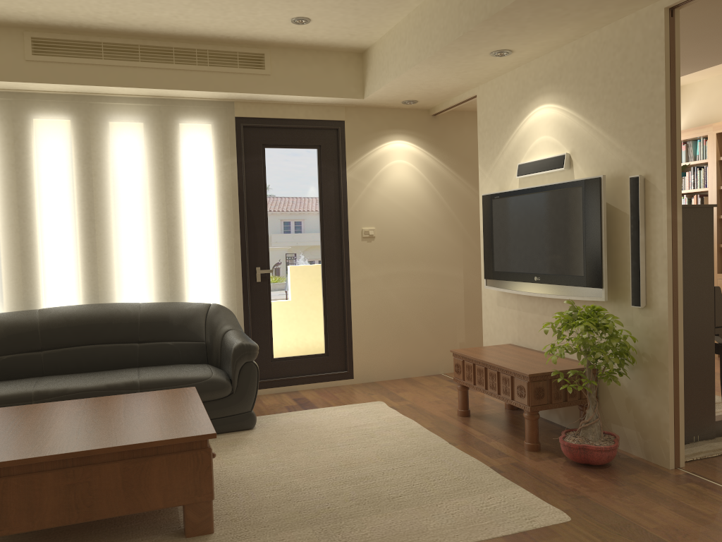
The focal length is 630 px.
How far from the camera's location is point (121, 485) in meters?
2.76

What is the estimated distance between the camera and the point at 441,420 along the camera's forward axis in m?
4.61

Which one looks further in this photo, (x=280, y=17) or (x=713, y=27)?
(x=280, y=17)

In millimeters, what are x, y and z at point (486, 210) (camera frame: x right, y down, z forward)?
(1001, -479, 4972)

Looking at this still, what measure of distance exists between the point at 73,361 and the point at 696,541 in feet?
13.5

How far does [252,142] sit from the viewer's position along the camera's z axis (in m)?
5.54

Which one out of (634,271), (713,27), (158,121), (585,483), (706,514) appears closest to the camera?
(706,514)

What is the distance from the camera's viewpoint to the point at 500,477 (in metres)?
3.48

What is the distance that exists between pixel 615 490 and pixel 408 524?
1.14 meters

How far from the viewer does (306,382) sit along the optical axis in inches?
226

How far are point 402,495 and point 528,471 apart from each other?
788 mm

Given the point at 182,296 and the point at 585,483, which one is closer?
the point at 585,483

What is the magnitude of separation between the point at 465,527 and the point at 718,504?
127 centimetres

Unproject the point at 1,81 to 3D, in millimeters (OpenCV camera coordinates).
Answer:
(-2633, -1385, 4574)

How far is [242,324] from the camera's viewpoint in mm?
5515

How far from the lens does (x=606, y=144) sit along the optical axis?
3855 mm

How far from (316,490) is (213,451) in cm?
102

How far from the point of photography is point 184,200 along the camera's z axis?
5.31 metres

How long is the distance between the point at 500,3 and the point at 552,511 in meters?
2.70

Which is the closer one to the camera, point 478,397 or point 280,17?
point 280,17

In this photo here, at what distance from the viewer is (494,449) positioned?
3960 millimetres

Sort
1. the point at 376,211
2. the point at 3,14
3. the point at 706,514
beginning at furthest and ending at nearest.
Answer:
1. the point at 376,211
2. the point at 3,14
3. the point at 706,514

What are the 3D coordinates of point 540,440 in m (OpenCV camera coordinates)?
(1.17, 1.11, 4.09)
